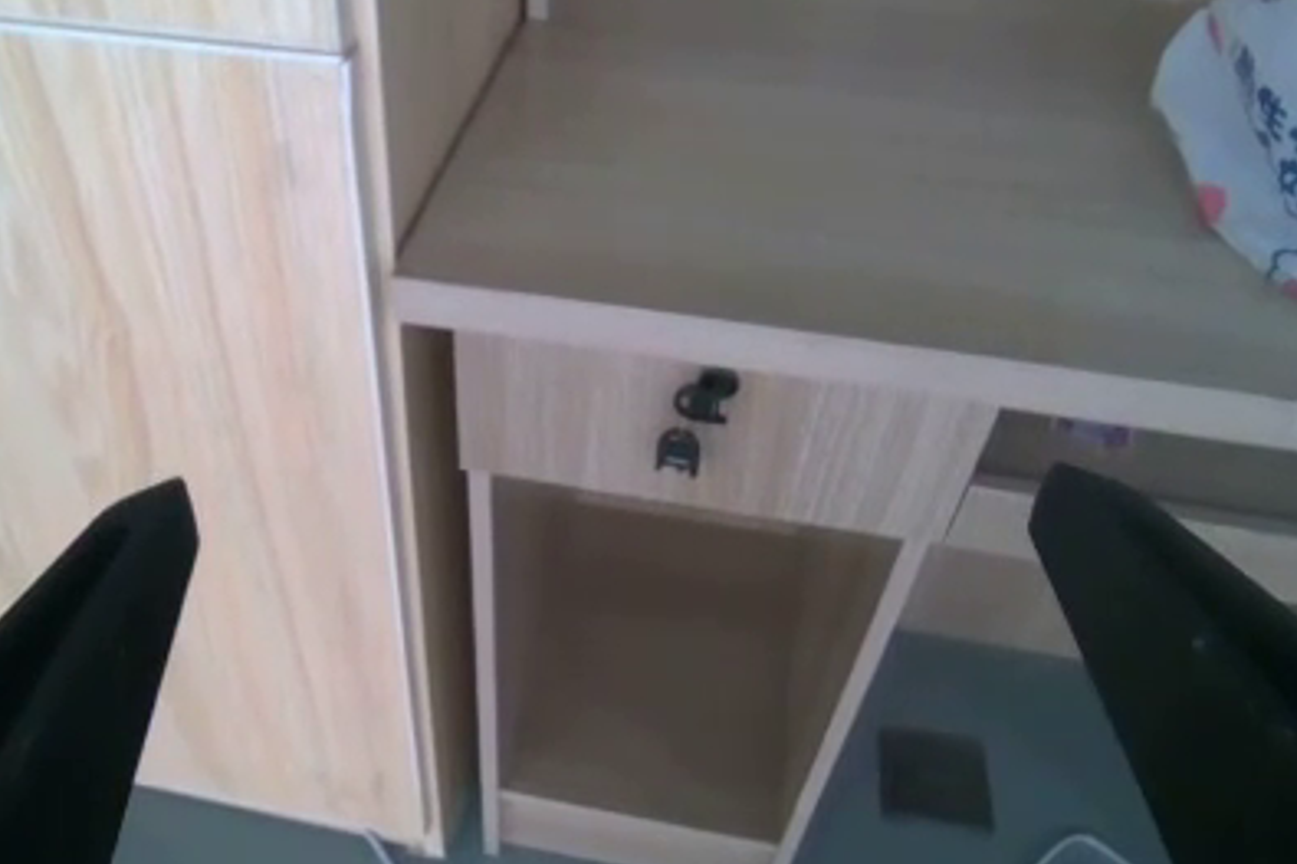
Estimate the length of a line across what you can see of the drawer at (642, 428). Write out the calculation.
Actual size ≈ 28.1 cm
Endpoints: (462, 404), (969, 473)
Size in the image = sqrt((969 - 462)^2 + (473 - 404)^2) = 512 px
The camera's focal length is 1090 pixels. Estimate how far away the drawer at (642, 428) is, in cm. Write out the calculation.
Distance = focal length * actual size / size in the image = 1090 * 28.1 / 512 = 59.8 cm
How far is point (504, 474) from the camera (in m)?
0.665
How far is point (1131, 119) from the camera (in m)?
0.677
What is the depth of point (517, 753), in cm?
100.2
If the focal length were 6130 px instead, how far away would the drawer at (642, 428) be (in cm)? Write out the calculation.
Distance = focal length * actual size / size in the image = 6130 * 28.1 / 512 = 336.4 cm
